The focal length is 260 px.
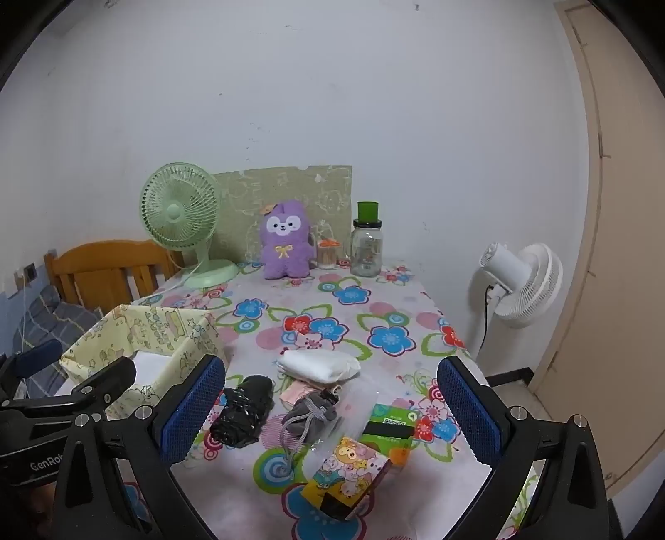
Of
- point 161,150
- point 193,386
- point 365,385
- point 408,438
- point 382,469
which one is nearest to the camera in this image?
point 193,386

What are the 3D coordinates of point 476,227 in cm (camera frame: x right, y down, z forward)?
(49.0, -19.3, 74.6)

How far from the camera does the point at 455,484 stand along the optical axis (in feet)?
0.572

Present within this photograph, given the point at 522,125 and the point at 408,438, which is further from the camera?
the point at 522,125

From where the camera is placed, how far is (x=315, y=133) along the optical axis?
631 mm

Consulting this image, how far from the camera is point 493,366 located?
1.025 meters

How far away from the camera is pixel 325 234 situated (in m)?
0.757

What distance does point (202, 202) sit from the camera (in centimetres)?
50.4

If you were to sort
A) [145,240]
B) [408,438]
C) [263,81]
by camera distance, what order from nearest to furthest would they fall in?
[408,438] → [263,81] → [145,240]

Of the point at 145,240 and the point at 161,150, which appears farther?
the point at 145,240

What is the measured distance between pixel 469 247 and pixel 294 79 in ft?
2.529

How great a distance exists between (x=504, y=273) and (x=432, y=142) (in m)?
0.445

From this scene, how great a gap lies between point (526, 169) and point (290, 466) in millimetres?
1054

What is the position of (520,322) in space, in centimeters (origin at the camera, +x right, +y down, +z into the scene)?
(55.9, 11.4, 59.9)

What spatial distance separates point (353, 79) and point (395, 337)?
691 mm

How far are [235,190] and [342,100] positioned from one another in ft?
1.354

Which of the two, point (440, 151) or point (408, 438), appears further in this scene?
point (440, 151)

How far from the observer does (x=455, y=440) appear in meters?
0.226

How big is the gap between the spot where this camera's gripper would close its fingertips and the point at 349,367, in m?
0.197

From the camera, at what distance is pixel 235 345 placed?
0.400 metres

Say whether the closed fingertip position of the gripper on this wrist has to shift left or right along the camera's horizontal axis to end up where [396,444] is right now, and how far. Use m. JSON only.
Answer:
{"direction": "right", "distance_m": 0.064}

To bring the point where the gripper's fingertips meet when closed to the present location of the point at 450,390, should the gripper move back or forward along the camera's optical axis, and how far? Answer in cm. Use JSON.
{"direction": "back", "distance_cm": 3.8}

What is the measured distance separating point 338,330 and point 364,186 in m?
0.452

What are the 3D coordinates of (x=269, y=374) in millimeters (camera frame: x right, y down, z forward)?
(-87, 128, 343)

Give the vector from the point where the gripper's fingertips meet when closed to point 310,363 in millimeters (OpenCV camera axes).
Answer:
(-25, 55, 158)

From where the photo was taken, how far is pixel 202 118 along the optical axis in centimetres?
58.3

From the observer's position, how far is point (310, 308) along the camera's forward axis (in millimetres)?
513
